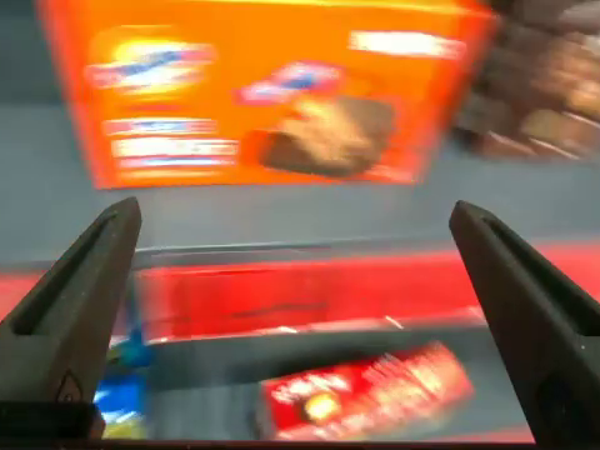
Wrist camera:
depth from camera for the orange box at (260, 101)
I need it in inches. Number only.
7.5

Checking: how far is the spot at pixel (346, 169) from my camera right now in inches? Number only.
9.1

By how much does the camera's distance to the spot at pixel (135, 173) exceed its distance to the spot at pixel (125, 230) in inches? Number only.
4.0

